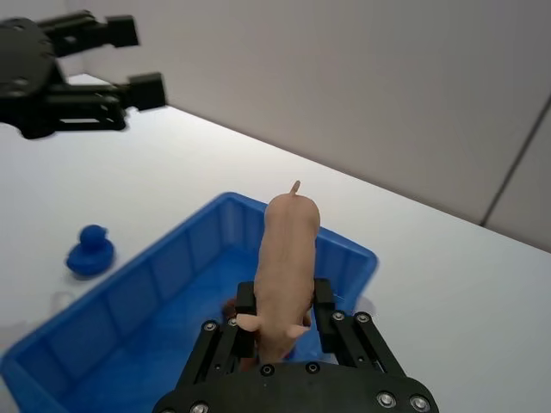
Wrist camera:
Of point [287, 202] and point [485, 323], the camera is farther from point [485, 323].
Of point [517, 54] and point [97, 321], the camera is farther from point [517, 54].
Of point [549, 188] and point [479, 329], the camera is farther from point [549, 188].
